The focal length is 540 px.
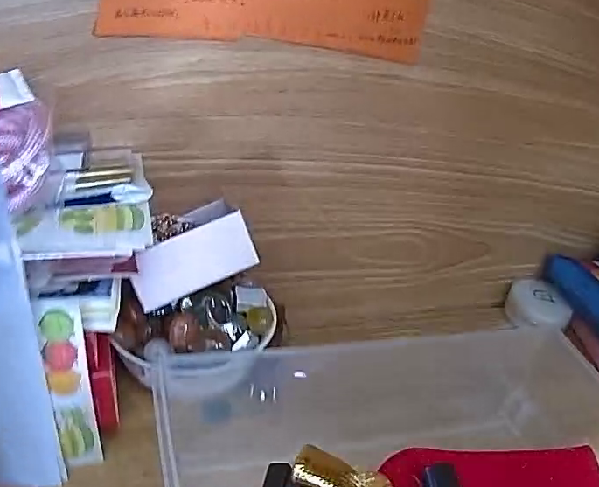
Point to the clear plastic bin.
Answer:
(365,383)

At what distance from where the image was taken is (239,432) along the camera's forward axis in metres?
0.31

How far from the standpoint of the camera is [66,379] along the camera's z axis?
0.811ft

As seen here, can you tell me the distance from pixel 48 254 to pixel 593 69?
1.382ft

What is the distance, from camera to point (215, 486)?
0.902ft

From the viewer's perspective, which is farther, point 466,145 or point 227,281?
point 466,145

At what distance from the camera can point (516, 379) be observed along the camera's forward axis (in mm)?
342

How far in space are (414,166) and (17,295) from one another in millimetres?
288

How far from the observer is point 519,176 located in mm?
427

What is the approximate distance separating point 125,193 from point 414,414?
0.22m

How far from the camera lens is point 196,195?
35.5cm

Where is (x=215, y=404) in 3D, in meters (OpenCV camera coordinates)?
(-0.049, 0.089, 0.291)

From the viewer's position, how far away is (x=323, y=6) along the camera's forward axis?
317mm

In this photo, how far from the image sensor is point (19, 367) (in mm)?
228

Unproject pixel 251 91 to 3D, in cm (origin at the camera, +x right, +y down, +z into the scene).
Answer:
(-3.2, -9.8, 33.4)

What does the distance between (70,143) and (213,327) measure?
0.14 metres

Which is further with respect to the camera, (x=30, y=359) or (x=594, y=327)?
(x=594, y=327)

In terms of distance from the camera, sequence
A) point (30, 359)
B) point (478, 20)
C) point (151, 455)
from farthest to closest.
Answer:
point (478, 20) > point (151, 455) > point (30, 359)
